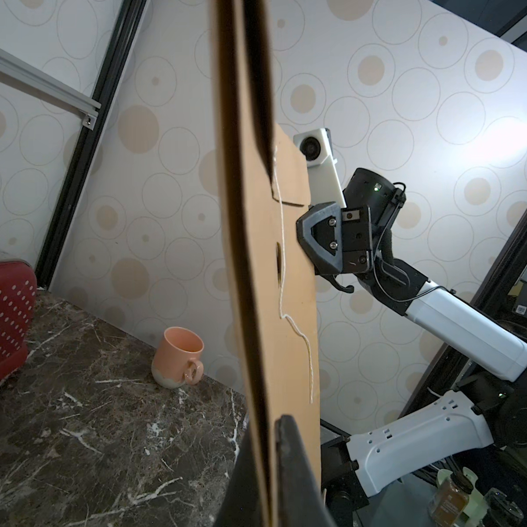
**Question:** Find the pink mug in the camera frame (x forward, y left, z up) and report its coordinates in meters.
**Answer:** (0.600, 0.187, -0.185)

